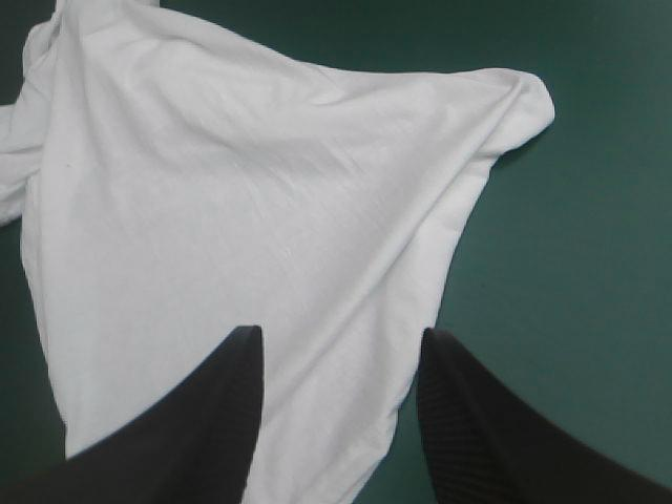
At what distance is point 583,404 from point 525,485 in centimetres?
30.2

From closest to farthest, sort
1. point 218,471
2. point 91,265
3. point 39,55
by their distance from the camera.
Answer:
point 218,471 → point 91,265 → point 39,55

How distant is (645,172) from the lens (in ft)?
1.216

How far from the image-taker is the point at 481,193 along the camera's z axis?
1.270ft

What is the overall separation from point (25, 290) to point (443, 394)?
16.64 inches

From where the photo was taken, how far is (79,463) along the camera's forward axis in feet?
0.221

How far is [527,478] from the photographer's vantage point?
65 mm

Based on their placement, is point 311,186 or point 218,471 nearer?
point 218,471

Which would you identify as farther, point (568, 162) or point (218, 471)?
point (568, 162)

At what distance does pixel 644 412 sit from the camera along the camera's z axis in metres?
0.316

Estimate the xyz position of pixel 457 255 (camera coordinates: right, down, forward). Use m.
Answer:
(0.088, 0.020, 0.374)

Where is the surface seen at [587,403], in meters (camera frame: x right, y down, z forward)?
(0.156, 0.109, 0.323)

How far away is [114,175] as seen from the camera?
1.478ft

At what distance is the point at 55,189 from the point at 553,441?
472 mm

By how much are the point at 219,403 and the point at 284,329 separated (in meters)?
0.287

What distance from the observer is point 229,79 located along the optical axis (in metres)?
0.468

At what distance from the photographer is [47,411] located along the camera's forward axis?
0.380 meters

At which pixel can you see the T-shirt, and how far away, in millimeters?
(230, 209), 415 millimeters
